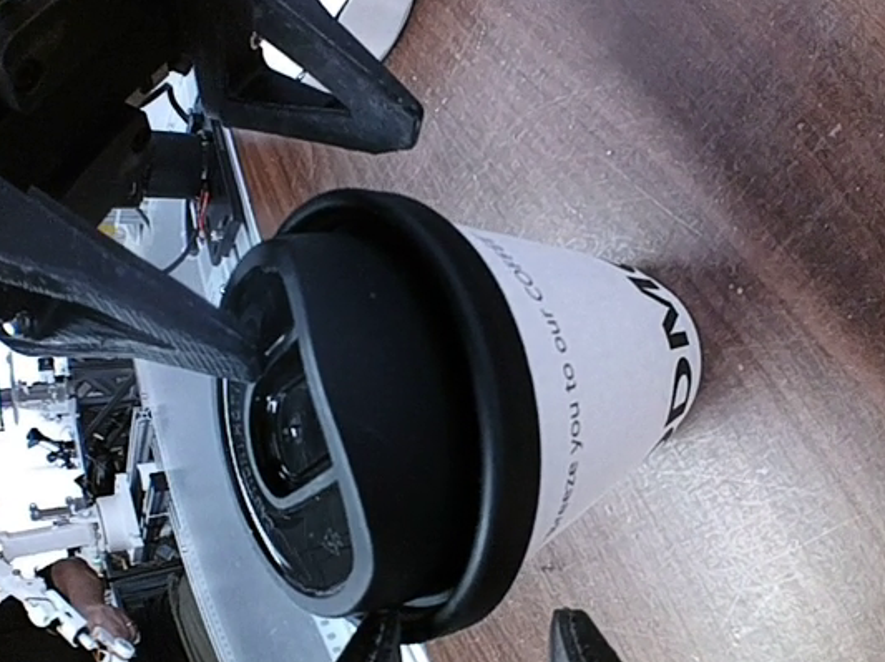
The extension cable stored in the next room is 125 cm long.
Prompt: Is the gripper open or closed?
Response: It is open.

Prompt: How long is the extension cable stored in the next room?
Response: The extension cable is 125 cm long.

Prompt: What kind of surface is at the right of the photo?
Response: It is a brown surface with a wood-grain look.

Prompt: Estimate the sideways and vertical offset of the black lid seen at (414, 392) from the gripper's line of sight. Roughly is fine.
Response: left 1 cm / up 5 cm

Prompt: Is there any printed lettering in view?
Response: Yes, there is printed lettering in view.

